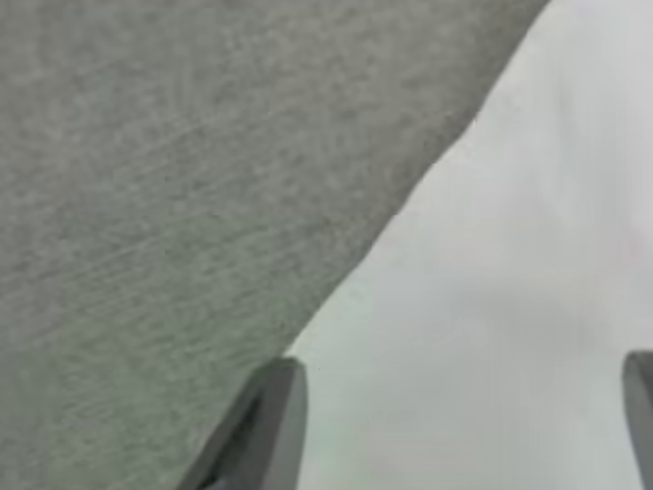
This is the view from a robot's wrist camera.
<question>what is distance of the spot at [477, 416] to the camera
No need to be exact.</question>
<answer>0.12 m</answer>
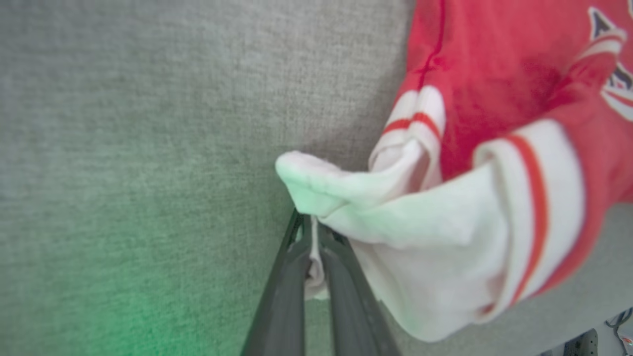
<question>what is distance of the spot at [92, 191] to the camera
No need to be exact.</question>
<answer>0.07 m</answer>
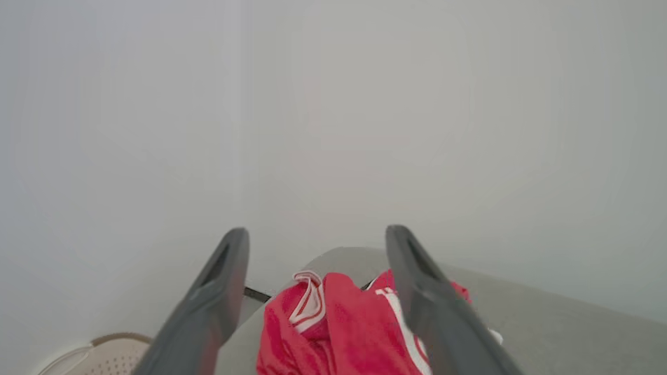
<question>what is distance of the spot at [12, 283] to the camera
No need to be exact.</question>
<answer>0.48 m</answer>
